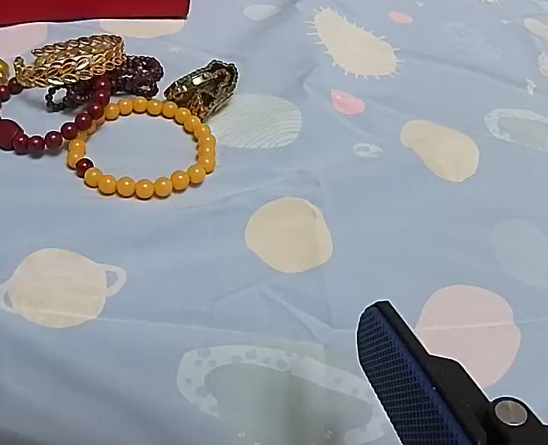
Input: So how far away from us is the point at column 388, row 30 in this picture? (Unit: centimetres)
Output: It's roughly 31.9 cm from the lens.
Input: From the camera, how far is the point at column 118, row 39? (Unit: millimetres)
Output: I'd say 222 mm.
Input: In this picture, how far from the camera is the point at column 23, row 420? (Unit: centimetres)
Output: Around 12.5 cm.
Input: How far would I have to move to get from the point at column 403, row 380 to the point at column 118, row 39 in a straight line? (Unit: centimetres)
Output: Around 20.4 cm, point to point.
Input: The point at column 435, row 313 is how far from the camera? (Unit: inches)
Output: I'd say 7.2 in.
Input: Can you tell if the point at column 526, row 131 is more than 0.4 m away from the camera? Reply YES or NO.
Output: NO
